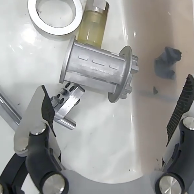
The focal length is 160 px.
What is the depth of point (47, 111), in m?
0.104
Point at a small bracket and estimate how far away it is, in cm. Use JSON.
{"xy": [68, 99], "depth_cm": 14.7}
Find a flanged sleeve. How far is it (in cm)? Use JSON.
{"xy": [98, 69], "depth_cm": 14.0}
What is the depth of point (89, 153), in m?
0.184
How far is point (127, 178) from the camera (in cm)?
20.6
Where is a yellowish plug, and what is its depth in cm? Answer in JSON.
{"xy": [92, 21], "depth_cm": 15.3}
